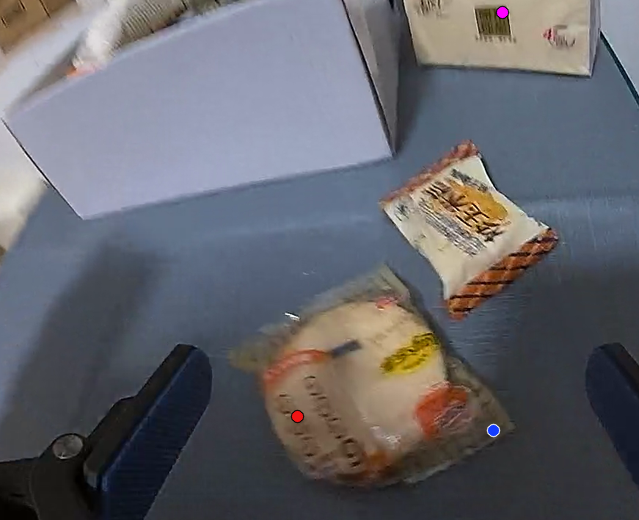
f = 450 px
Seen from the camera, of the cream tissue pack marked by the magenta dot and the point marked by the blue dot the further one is the cream tissue pack marked by the magenta dot.
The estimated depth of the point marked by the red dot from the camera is 17.0 centimeters.
